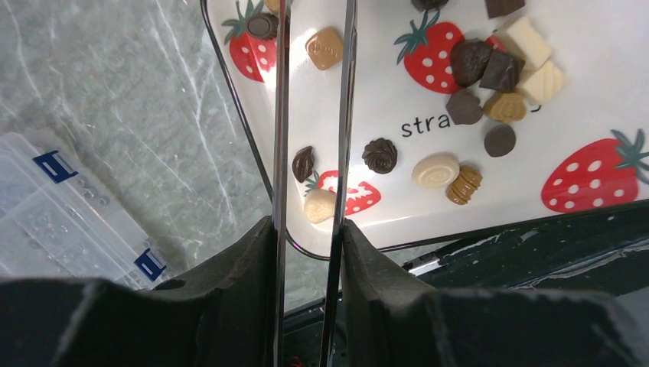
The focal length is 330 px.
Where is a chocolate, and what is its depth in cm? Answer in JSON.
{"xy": [379, 154], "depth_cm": 26.5}
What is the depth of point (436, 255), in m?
0.32
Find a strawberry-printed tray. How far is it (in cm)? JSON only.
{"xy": [571, 171], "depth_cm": 27.1}
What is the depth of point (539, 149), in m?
0.27
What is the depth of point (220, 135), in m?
0.29
